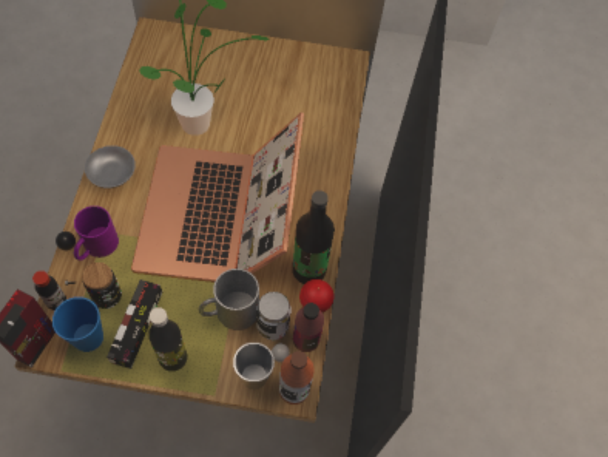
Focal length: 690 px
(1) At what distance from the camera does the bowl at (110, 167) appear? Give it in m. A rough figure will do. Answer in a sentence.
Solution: Looking through the camera, the bowl at (110, 167) is about 1.6 meters away.
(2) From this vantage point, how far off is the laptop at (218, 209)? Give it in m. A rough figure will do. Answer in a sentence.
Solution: Seen from the camera, the laptop at (218, 209) lies at a depth of 1.6 meters.
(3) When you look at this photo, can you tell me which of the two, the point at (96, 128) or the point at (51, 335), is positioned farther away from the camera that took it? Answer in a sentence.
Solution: Looking at the point at (96, 128) and the point at (51, 335), the one further back is the point at (96, 128).
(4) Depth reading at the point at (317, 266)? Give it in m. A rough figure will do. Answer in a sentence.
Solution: The distance between the camera and the point at (317, 266) comes out to 1.4 meters.
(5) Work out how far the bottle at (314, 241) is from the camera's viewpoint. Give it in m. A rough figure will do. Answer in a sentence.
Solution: In this image, the depth of the bottle at (314, 241) is roughly 1.3 meters.
